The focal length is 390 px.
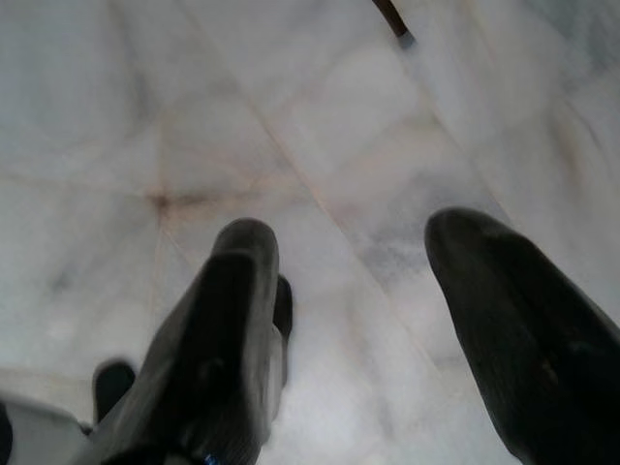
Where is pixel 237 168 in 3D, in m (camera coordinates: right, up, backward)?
(-0.122, 0.103, -0.663)

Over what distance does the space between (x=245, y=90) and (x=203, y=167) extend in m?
0.151

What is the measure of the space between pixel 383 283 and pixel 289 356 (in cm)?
19.6

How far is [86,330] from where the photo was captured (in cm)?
64.2

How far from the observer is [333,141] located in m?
0.669

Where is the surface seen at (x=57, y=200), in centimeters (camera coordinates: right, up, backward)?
(-42.6, 5.0, -66.0)

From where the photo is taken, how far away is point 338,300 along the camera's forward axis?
647 mm

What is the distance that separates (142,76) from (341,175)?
1.275 feet

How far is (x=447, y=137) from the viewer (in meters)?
0.671

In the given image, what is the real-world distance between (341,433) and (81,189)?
592 mm

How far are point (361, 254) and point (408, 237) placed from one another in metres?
0.083

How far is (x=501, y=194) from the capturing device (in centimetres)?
66.5

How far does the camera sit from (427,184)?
0.664 m

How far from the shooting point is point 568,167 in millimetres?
673

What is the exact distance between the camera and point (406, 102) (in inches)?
26.60

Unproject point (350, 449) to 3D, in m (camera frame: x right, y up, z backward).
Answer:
(0.065, -0.357, -0.632)

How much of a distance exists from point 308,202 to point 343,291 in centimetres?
15.8

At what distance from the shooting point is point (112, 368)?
0.632 metres
